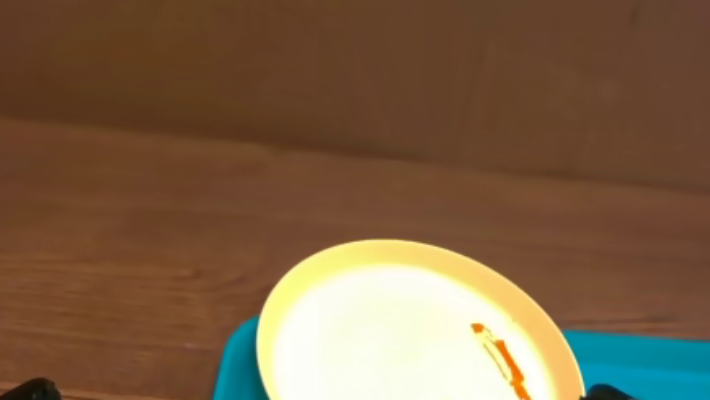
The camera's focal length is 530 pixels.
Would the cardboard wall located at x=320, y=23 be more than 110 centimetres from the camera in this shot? no
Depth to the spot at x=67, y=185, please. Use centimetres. 46.1 centimetres
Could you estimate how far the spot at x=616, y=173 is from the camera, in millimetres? 647 millimetres
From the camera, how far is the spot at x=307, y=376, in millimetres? 295 millimetres
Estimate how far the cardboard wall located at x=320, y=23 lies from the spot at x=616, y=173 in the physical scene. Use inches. 15.3 inches
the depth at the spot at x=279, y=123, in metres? 0.600 metres
